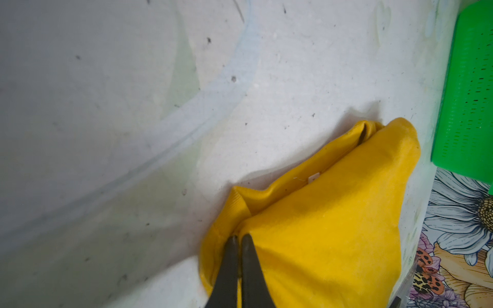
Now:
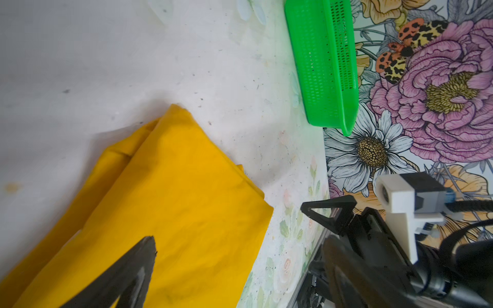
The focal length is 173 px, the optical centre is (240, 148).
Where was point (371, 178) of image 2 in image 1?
[488, 246]
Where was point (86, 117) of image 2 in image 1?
[316, 142]
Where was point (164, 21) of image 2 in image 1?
[380, 41]
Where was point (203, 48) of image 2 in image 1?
[393, 71]
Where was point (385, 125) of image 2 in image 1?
out of view
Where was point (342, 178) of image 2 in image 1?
[439, 231]
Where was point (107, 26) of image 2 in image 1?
[349, 47]
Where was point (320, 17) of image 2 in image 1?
out of view
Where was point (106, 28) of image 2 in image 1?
[348, 49]
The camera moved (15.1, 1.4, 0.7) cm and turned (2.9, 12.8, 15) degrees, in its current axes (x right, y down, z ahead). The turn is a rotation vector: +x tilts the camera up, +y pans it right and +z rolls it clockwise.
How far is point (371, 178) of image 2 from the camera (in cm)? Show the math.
Same point in image 1: (488, 246)
Lens distortion: small, but non-square pixels can throw off triangulation
Estimated depth ≈ 61.4 cm
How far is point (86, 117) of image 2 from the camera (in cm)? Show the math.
Same point in image 1: (316, 142)
Lens distortion: small
With the camera's turn undone = (316, 142) rotated by (-2.9, -12.8, -15) degrees = (271, 138)
Shift in x = 271 − 86 = 185 px
Pixels from centre = 271 − 240 = 31 px
Depth = (focal length × move right − pixels from centre × move ahead) ÷ shift = (173 × 15.1 − 31 × 0.7) ÷ 185 = (2612.3 − 21.7) ÷ 185 = 2590.6 ÷ 185 = 14.0 cm
